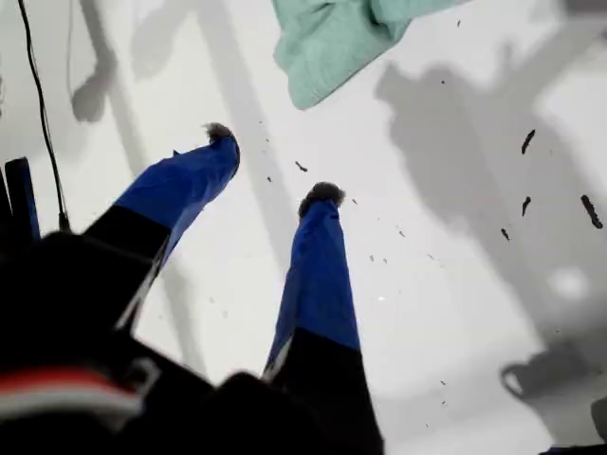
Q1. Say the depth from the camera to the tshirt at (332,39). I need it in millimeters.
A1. 254 millimeters

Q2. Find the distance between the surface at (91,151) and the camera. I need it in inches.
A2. 17.7 inches

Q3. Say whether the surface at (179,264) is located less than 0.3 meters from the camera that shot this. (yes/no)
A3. no

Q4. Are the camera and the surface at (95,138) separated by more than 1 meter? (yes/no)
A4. no

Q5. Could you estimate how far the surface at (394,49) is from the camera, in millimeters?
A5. 239 millimeters

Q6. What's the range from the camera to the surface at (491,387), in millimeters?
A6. 252 millimeters

